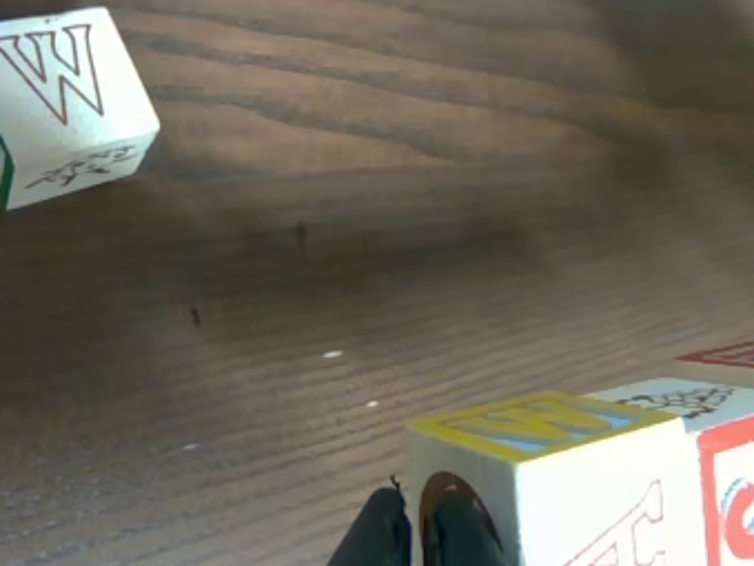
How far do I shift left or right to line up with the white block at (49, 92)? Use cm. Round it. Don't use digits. left seven centimetres
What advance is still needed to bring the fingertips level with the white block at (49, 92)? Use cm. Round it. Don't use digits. seven centimetres
